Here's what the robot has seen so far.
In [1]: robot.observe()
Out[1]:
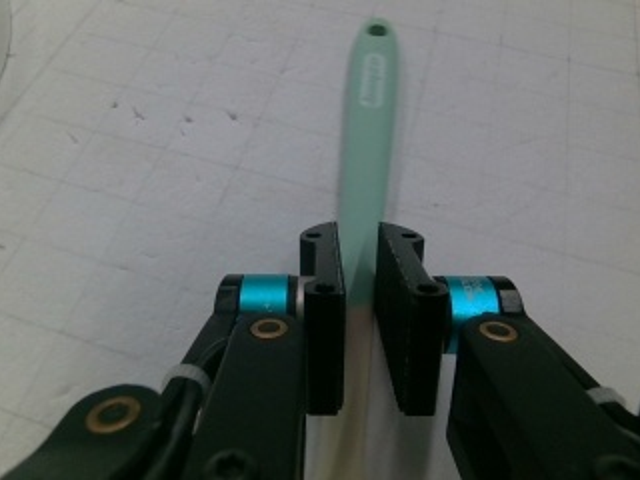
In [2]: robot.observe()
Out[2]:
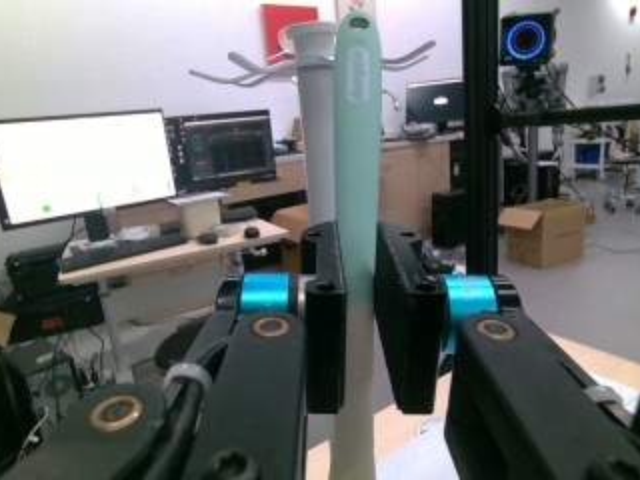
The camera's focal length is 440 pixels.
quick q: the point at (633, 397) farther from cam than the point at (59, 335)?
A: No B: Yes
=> A
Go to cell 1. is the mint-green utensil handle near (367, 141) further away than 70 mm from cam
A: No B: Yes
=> B
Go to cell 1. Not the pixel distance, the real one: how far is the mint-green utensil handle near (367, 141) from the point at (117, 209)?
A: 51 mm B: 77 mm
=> B
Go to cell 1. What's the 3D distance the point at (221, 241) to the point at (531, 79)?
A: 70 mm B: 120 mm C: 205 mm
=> B
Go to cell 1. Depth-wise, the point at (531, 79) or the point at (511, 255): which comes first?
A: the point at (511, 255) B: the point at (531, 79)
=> A
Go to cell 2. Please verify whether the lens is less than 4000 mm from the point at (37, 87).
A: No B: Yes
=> B
